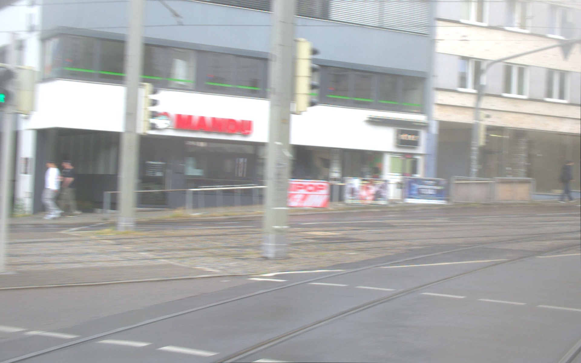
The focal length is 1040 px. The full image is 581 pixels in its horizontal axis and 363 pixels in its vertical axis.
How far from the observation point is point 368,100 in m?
39.0

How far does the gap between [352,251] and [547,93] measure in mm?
28652

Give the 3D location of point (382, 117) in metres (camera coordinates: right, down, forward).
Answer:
(3.57, -2.27, 39.25)

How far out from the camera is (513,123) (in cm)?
4288

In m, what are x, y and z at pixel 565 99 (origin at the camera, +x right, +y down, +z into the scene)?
(11.85, -3.32, 44.41)

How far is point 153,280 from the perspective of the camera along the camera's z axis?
13068 mm

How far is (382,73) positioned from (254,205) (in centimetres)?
728

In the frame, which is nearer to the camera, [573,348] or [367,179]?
[573,348]

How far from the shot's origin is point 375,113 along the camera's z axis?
39.3m

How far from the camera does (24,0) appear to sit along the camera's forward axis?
37134 mm

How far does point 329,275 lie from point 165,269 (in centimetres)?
228

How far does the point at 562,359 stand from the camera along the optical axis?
8376 mm

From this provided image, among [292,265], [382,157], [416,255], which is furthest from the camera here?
[382,157]

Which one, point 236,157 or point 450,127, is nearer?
point 236,157

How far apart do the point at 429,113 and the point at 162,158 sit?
39.1 feet

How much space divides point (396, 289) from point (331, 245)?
6353 millimetres

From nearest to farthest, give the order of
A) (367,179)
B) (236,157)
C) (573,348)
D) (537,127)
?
(573,348) → (367,179) → (236,157) → (537,127)

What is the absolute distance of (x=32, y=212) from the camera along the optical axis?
35.0 metres

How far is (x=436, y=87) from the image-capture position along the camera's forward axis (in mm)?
40855

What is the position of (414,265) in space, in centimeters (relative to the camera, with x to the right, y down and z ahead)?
(181, 126, 1496)

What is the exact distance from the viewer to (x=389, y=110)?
39.6m

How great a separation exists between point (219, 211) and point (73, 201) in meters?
4.79

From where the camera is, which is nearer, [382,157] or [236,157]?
[236,157]
